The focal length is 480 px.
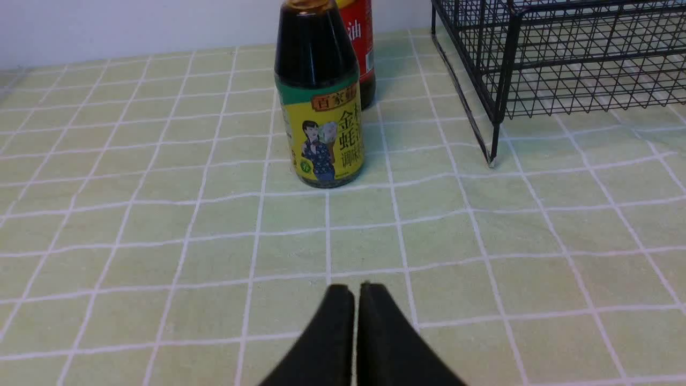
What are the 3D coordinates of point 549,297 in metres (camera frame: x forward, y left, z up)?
(0.274, -0.114, -0.055)

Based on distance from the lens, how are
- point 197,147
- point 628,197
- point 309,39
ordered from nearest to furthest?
point 309,39 → point 628,197 → point 197,147

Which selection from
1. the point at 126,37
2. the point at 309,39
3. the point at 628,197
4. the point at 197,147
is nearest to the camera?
the point at 309,39

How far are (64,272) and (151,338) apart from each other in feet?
0.290

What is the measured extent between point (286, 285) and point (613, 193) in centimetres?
23.0

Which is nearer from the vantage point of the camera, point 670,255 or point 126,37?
point 670,255

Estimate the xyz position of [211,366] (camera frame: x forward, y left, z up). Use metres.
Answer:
(0.255, 0.070, -0.088)

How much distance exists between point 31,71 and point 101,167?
0.241m

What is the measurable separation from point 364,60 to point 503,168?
144mm

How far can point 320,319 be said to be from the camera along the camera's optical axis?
0.312ft

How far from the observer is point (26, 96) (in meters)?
0.498

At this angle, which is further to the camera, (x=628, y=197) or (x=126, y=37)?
(x=126, y=37)

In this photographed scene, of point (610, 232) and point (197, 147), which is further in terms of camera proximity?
point (197, 147)

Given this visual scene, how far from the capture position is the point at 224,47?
0.553 m

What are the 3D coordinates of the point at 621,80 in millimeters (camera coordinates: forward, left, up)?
(439, -249, 107)

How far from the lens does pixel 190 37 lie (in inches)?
21.43

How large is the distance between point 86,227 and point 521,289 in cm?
29.2

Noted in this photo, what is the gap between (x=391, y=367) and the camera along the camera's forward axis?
0.079 m

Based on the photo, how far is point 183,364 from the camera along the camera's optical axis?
0.845 feet

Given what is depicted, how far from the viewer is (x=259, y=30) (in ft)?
1.779

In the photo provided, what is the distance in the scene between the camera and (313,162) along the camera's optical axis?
0.339m

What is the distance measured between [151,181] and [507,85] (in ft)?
0.894

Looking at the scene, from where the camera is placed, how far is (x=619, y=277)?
281 millimetres
